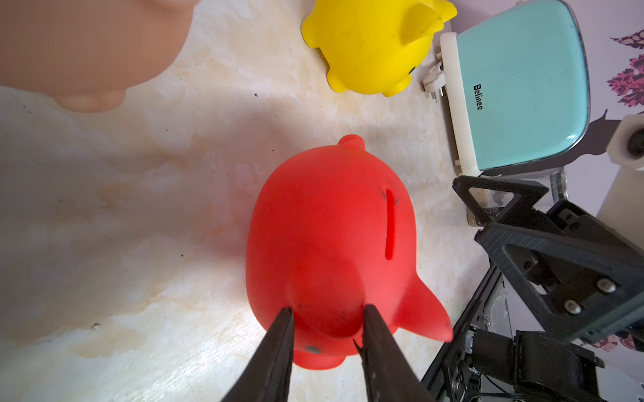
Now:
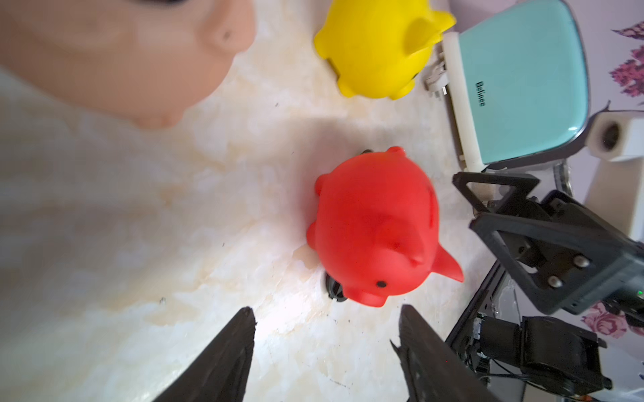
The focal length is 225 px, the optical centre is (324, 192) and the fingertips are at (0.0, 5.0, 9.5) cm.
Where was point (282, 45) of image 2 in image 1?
[264, 28]
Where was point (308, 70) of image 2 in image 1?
[294, 59]
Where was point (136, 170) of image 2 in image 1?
[68, 163]
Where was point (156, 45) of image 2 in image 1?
out of view
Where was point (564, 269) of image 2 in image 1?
[584, 293]
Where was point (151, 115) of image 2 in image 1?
[75, 88]
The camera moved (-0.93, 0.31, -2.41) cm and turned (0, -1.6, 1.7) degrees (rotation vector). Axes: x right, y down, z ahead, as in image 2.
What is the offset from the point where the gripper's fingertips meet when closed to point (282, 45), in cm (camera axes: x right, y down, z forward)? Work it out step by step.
Same point in image 1: (264, 28)
Lens distortion: small
Without the rotation = (264, 28) rotated by (0, 1.6, -1.7) degrees = (266, 31)
Shift in x = 266 - 282 = -16 px
Pixels from centre = 266 - 324 = -58 px
Depth = (focal length * move right - pixels from centre * move ahead) / shift = (225 * (-0.93) - (-58) * (-2.41)) / (-16) = (-209.25 - 139.78) / (-16) = -349.03 / (-16) = 21.8 cm
Right of the camera ≈ -4.0 cm
Down from the camera ≈ -13.4 cm
From the fingertips = (right, down, depth) - fingertips = (-4.0, -13.4, 21.8) - (0.0, 5.0, 9.5) = (-4.0, -18.4, 12.3) cm
Between the fingers? no
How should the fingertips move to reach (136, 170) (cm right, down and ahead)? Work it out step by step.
Same point in image 1: (68, 163)
Lens distortion: small
Without the rotation = (68, 163) rotated by (0, 1.6, -1.7) degrees = (81, 171)
Shift in x = 81 - 136 = -55 px
Pixels from centre = 81 - 324 = -243 px
Depth = (focal length * move right - pixels from centre * move ahead) / shift = (225 * (-0.93) - (-243) * (-2.41)) / (-55) = (-209.25 - 585.63) / (-55) = -794.88 / (-55) = 14.5 cm
Right of the camera = (x - centre x) * depth / focal length = (136 - 324) * 14.5 / 225 = -12.1 cm
Down from the camera = (y - centre y) * depth / focal length = (170 - 192) * 14.5 / 225 = -1.4 cm
From the fingertips = (right, down, depth) - fingertips = (-12.1, -1.4, 14.5) - (0.0, 5.0, 9.5) = (-12.1, -6.4, 5.0) cm
Between the fingers? no
